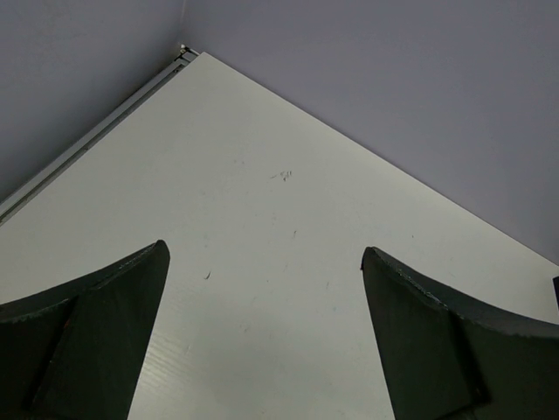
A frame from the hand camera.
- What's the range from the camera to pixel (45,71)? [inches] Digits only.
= 15.0
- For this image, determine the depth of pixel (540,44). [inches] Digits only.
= 18.0
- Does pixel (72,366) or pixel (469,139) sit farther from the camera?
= pixel (469,139)
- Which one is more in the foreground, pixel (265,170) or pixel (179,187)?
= pixel (179,187)
